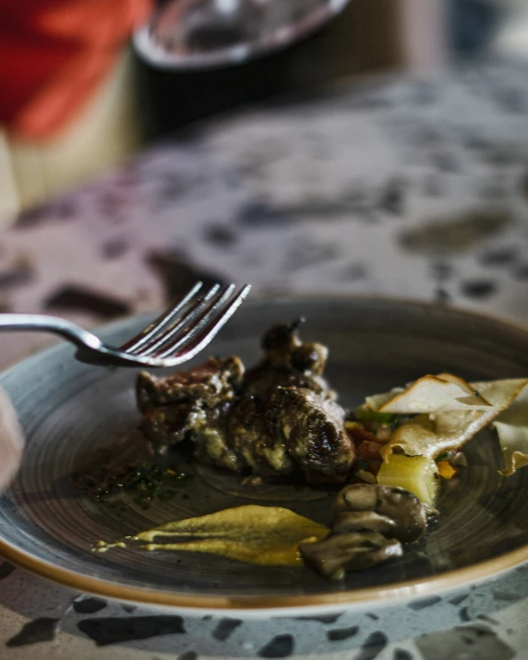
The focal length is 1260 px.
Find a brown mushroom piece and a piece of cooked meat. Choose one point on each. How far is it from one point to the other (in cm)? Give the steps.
Brown mushroom piece: pixel (349, 553), depth ≈ 44.4 cm
Piece of cooked meat: pixel (255, 411), depth ≈ 53.1 cm
Difference across the image ≈ 5.6 cm
Depth difference = 53.1 − 44.4 = 8.7 cm
Distance = √(difference across the image² + depth difference²) = √(5.6² + 8.7²) = 10.3 cm
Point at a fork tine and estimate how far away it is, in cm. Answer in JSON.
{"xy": [188, 323], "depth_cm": 53.6}
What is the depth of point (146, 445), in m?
0.547
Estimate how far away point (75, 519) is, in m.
0.493
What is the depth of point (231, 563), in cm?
46.2
